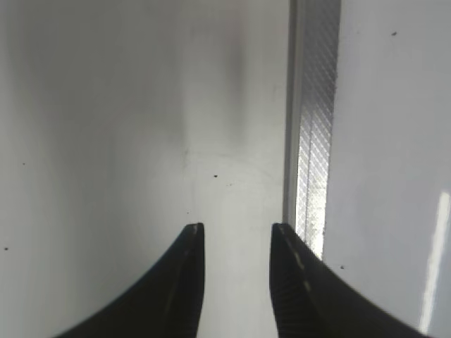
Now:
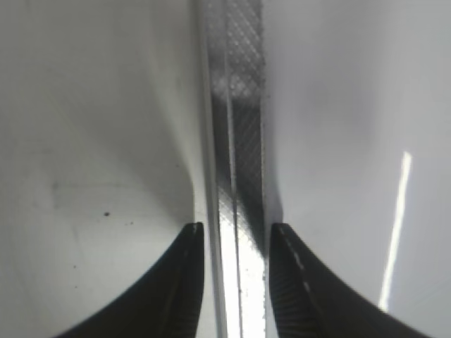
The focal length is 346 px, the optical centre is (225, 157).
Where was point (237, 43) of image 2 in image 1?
[319, 62]
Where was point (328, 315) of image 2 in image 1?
on the gripper
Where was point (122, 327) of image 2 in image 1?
on the gripper
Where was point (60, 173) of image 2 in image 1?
[191, 144]
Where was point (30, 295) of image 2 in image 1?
[155, 232]
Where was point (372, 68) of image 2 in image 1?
[411, 83]
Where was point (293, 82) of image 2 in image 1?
[354, 90]
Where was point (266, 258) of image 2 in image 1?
[326, 220]
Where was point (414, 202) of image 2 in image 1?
[442, 188]
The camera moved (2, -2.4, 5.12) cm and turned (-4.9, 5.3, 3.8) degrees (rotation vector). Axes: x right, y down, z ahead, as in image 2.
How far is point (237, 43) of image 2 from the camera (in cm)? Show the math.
In image 1: (319, 62)
Lens distortion: small
Corrected for the turn = (319, 62) rotated by (4.9, -5.3, -3.8) degrees = (280, 27)
Parallax in x = 280 − 237 = 43 px
Pixels from centre = 280 − 225 = 55 px
Depth = (focal length × move right − pixels from centre × move ahead) ÷ parallax = (346 × 2 − 55 × 5.12) ÷ 43 = (692 − 281.6) ÷ 43 = 410.4 ÷ 43 = 9.5 cm
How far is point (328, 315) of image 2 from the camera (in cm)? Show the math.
In image 1: it moves with the camera, so can't triangulate
Estimated depth ≈ 6.8 cm
